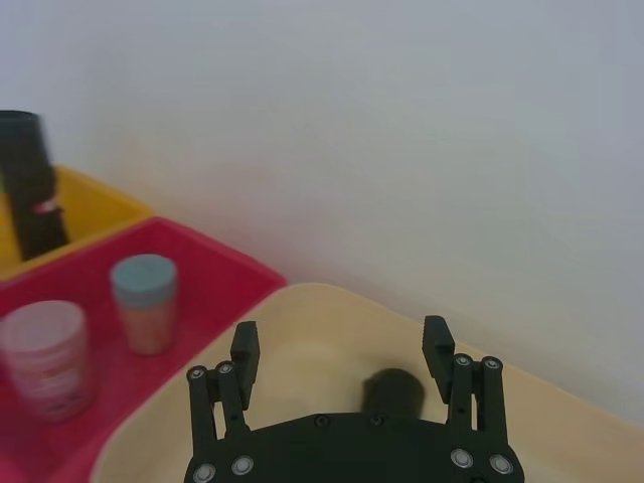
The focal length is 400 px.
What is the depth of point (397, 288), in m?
0.398
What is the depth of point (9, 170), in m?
0.358
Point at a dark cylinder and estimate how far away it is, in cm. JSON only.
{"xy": [392, 391], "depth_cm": 32.9}
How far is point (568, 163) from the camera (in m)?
0.287
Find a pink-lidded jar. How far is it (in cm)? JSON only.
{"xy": [43, 334], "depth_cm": 26.4}
